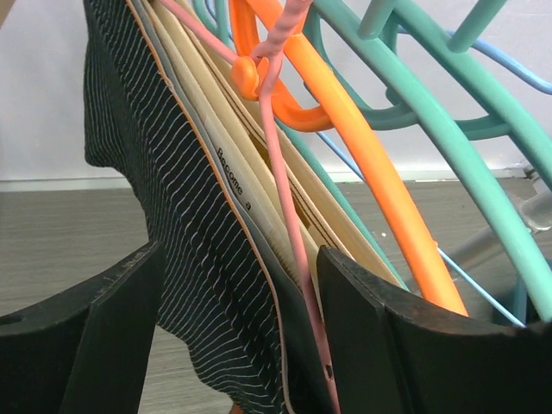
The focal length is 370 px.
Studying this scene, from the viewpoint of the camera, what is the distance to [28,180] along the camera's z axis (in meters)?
0.54

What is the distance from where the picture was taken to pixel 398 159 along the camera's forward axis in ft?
2.37

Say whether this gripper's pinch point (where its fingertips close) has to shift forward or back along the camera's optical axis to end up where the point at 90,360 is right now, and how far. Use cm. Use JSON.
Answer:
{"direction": "back", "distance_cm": 7.5}

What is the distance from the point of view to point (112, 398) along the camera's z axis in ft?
0.28

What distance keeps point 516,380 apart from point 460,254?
307 mm

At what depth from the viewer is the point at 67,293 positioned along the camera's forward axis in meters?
0.09

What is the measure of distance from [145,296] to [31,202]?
1.716 ft

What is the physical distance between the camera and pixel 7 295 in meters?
0.46

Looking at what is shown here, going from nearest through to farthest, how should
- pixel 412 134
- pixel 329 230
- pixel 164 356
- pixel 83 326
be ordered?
pixel 83 326, pixel 329 230, pixel 164 356, pixel 412 134

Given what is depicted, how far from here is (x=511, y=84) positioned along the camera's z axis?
59.9 centimetres

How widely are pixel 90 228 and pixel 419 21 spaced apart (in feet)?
1.74

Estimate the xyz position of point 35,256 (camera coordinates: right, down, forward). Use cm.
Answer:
(-33.5, 6.9, 49.0)

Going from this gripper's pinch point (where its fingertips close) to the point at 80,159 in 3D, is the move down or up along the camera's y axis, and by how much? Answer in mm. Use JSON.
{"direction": "up", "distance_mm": 90}

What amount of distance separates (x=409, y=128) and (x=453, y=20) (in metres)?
0.20

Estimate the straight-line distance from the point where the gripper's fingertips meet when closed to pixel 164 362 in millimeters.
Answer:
395

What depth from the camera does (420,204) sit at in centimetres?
72.2

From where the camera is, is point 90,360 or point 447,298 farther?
point 447,298

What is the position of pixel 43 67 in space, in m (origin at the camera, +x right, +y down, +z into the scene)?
(-0.267, -0.160, 0.404)

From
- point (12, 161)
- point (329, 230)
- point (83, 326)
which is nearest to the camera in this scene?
point (83, 326)

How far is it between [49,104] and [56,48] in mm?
85

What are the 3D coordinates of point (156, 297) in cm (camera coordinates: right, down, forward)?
(-4.3, 3.2, 12.9)

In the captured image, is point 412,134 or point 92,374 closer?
point 92,374

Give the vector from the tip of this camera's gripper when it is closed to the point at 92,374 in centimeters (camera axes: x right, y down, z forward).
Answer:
(-2.4, 1.7, -7.3)

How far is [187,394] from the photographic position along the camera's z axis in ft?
1.51

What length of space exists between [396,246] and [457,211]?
0.561 feet

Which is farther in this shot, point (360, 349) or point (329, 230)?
point (329, 230)

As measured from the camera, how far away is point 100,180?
22.50 inches
